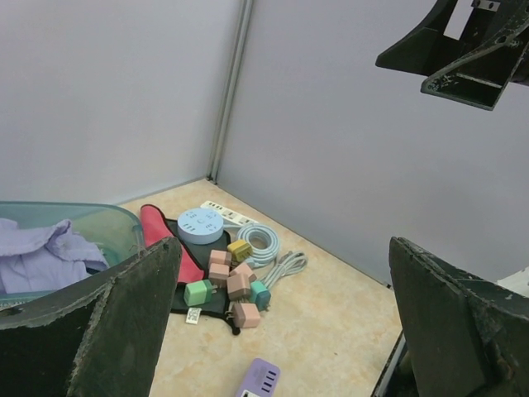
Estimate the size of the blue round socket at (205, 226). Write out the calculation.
Real span ~ 10.5 cm
Opposite edges: (178, 226), (223, 226)
Apparent span = 223 - 178 = 45 px
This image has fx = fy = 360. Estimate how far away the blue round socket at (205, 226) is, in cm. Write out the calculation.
Depth = focal length * real span / apparent span = 360 * 10.5 / 45 = 84.0 cm
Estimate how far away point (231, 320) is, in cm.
66.3
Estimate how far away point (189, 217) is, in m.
0.86
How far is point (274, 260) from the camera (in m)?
0.86
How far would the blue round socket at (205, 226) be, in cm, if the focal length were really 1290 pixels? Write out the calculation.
Depth = focal length * real span / apparent span = 1290 * 10.5 / 45 = 301.0 cm
